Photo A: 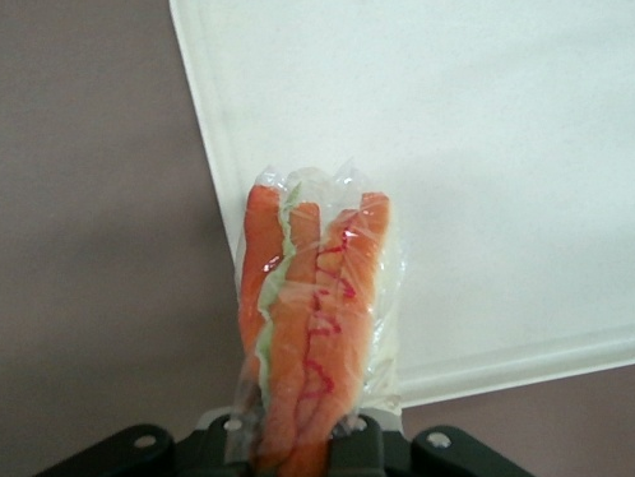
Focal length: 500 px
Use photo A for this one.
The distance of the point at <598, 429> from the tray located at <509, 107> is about twenty-one centimetres.
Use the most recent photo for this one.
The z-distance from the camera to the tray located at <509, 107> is twenty-five centimetres.
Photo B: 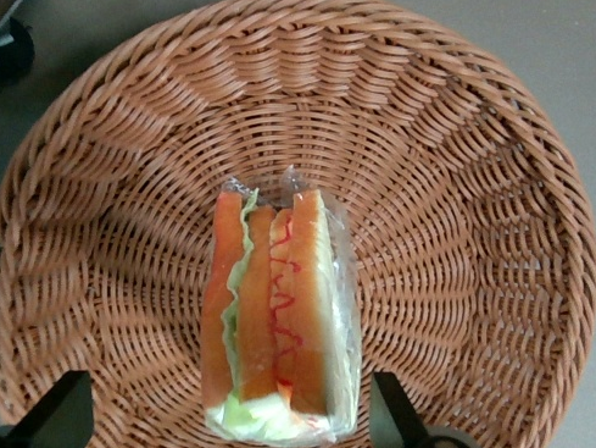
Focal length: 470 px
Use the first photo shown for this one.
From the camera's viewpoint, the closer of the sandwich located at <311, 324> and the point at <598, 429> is the sandwich located at <311, 324>.
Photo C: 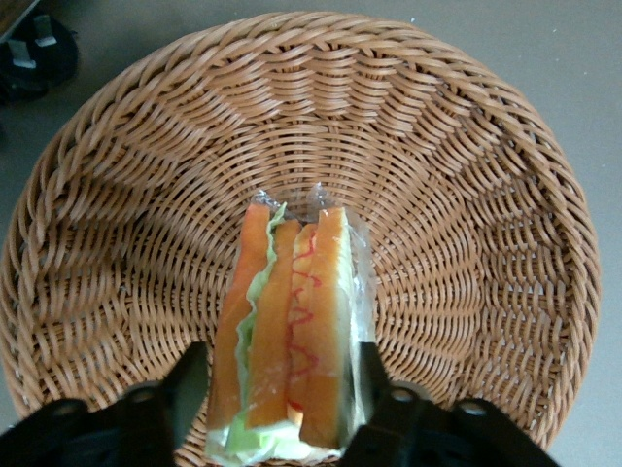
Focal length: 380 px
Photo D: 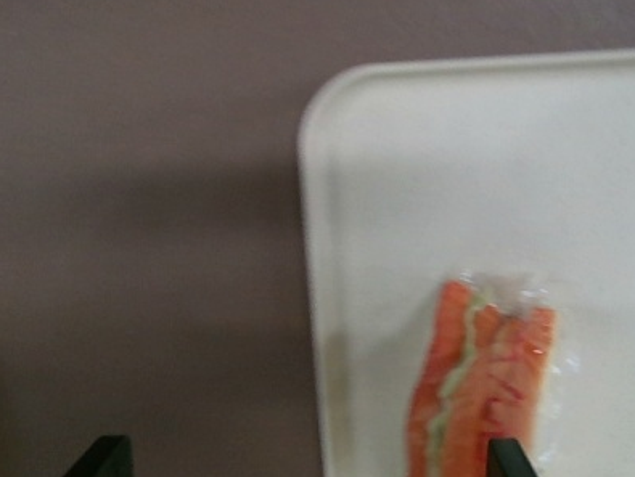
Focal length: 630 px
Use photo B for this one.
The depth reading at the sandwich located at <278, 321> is seventeen centimetres.
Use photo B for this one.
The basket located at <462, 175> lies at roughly twenty-six centimetres from the camera.
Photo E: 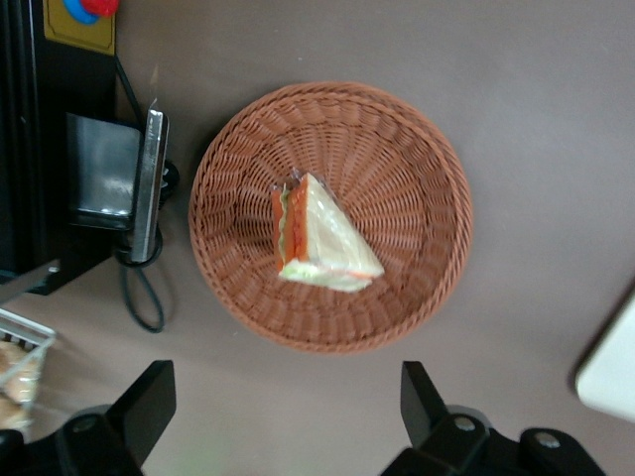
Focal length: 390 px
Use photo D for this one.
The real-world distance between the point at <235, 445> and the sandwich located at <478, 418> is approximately fourteen centimetres.
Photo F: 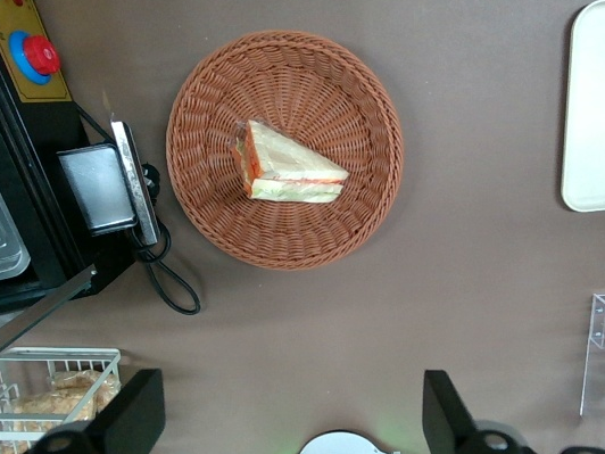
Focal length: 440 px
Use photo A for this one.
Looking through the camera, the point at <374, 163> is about twenty-six centimetres away.
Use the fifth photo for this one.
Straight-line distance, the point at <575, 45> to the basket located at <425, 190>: twenty centimetres.
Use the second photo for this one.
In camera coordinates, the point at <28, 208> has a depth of twenty centimetres.
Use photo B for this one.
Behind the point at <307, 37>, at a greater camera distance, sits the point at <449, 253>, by six centimetres.
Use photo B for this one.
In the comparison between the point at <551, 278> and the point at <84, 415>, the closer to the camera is the point at <84, 415>.
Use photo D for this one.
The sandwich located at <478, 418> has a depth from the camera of twenty-two centimetres.
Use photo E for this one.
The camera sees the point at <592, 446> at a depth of fifty-three centimetres.
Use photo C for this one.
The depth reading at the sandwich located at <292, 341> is thirteen centimetres.
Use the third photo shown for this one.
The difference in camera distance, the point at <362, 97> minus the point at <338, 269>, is four centimetres.
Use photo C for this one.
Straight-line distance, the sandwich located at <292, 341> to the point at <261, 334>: one centimetre.
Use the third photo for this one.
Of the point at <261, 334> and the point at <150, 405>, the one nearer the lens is the point at <150, 405>.
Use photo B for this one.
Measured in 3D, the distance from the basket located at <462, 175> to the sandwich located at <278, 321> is fifteen centimetres.
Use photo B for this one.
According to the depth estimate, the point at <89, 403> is fourteen centimetres from the camera.
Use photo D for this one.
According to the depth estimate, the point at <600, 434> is twenty-eight centimetres from the camera.
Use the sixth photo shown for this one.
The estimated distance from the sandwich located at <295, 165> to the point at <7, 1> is thirty-six centimetres.
